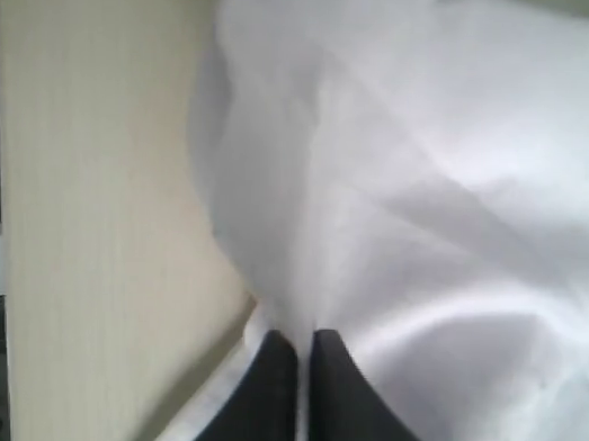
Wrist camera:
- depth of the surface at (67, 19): 5.1 inches.
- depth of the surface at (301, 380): 4.0 inches.
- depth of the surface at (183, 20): 5.2 inches.
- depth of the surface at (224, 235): 5.5 inches.
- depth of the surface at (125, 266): 5.4 inches.
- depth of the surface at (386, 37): 5.4 inches.
